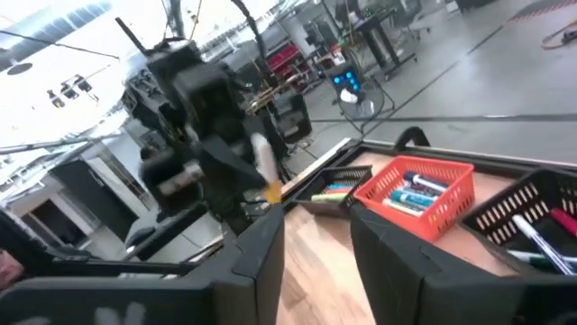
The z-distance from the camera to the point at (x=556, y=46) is 2389mm.
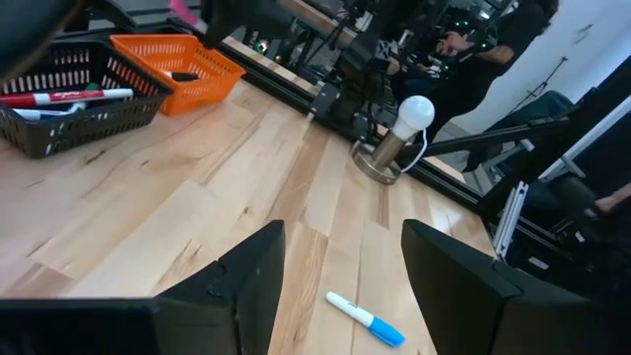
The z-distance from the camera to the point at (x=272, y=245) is 84mm.
